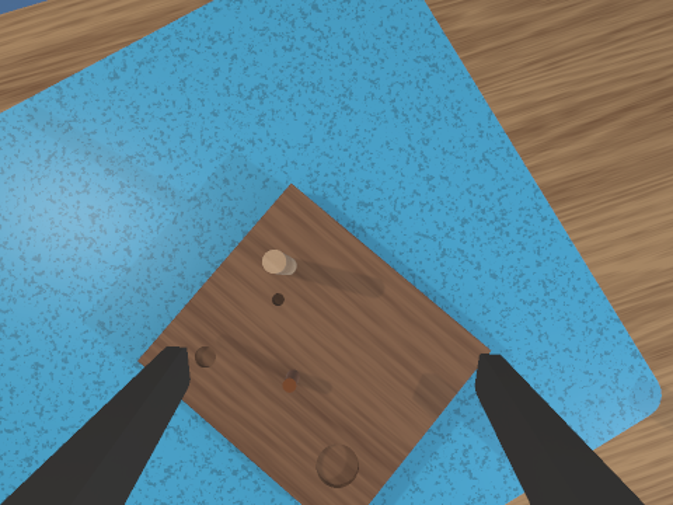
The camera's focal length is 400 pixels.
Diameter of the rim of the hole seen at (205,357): 1 centimeter
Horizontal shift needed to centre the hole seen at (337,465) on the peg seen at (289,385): 5 centimeters
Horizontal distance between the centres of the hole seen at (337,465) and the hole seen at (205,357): 8 centimeters
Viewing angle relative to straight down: 4°
